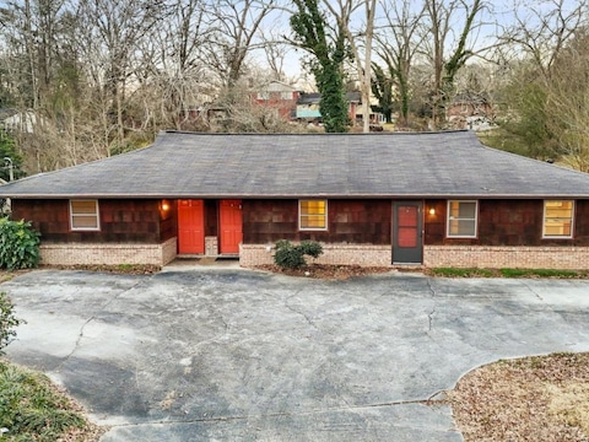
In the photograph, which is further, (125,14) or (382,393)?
(125,14)

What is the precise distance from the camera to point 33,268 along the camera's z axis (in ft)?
51.1

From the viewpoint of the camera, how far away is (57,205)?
51.4ft

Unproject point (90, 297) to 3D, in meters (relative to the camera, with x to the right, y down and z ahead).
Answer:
(-5.07, 1.91, 12.68)

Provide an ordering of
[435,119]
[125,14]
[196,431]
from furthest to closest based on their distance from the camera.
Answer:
[435,119], [125,14], [196,431]

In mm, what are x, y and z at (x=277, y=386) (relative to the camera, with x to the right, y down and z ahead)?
(-259, 2619, 7984)

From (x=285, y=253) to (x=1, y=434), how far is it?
9209mm

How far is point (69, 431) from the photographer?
21.8ft

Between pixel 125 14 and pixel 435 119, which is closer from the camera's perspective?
pixel 125 14

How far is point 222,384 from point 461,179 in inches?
400

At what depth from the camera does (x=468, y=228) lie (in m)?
15.0

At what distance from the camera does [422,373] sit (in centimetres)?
832

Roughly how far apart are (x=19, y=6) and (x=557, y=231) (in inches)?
1185

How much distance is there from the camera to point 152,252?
1558cm

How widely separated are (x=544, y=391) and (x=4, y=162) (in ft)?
83.0

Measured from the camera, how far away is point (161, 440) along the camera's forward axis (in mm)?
6541

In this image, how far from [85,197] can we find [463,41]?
90.6ft

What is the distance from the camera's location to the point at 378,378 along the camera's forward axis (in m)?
8.17

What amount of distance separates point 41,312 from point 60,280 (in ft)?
9.48

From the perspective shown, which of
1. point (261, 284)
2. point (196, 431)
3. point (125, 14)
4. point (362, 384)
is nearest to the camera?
point (196, 431)

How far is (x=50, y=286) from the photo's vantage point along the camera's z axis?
13.6 m

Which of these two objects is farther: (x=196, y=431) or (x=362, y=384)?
(x=362, y=384)

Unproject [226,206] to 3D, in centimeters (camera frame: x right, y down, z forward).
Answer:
(-225, -47, 1674)
